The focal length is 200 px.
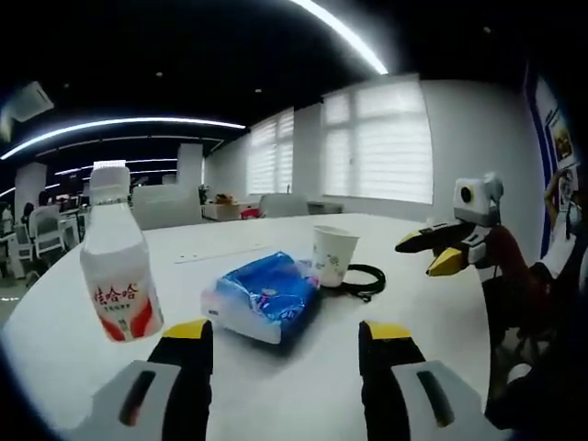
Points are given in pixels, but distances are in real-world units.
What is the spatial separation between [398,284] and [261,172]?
161.46 inches

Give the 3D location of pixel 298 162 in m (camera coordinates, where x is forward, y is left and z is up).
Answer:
(3.278, -0.120, 1.249)

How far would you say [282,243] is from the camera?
0.618 metres

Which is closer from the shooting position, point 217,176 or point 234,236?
point 234,236

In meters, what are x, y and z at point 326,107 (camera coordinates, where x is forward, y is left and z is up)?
(2.670, -0.578, 2.063)

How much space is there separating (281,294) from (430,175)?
7.863 feet

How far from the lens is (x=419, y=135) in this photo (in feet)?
5.792

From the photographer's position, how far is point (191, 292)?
281 millimetres

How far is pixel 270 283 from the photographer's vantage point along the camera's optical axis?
22.2cm

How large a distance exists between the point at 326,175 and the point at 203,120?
2.907 m

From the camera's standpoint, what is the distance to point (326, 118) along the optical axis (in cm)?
271.2

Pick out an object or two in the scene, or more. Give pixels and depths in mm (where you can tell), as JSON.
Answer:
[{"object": "blue tissue pack", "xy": [263, 294], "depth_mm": 195}, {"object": "white bottle", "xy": [117, 271]}, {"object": "white table", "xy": [303, 367], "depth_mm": 155}, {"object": "paper cup", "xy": [333, 254], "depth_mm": 275}, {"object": "black cable", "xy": [366, 278]}]

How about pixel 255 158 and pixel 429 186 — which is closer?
pixel 429 186

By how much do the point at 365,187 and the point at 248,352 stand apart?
263.0 cm

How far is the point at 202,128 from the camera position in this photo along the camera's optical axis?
13.115ft

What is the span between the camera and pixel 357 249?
22.47 inches

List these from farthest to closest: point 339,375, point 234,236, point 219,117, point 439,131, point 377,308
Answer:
1. point 219,117
2. point 439,131
3. point 234,236
4. point 377,308
5. point 339,375

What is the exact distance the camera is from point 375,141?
223.2 cm
